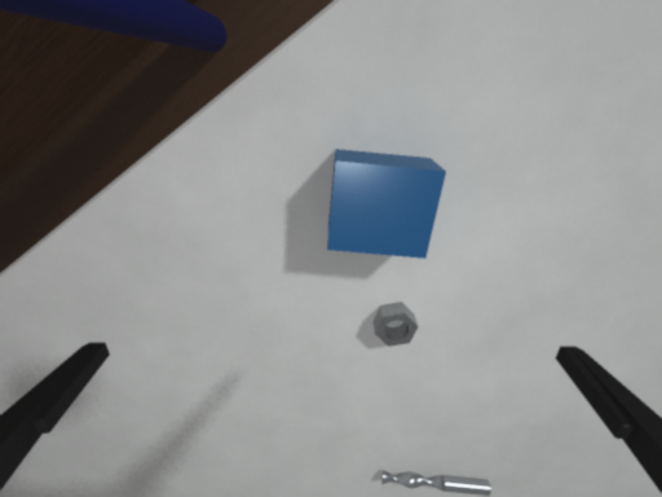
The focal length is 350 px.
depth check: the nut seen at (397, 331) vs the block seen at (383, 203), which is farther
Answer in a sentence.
Between the nut seen at (397, 331) and the block seen at (383, 203), the greater distance from the camera belongs to the nut.

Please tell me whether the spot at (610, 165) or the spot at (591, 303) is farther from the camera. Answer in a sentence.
As for the spot at (610, 165) and the spot at (591, 303), the farther away is the spot at (591, 303).

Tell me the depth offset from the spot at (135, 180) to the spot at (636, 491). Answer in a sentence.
From the viewpoint, the spot at (636, 491) is farther than the spot at (135, 180) by approximately 13 cm.

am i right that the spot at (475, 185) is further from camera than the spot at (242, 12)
no

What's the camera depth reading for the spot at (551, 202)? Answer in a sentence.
The scene depth at the spot at (551, 202) is 21 cm.

